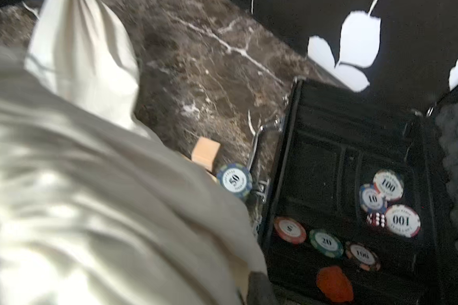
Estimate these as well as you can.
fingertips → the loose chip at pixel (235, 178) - 19.5 cm
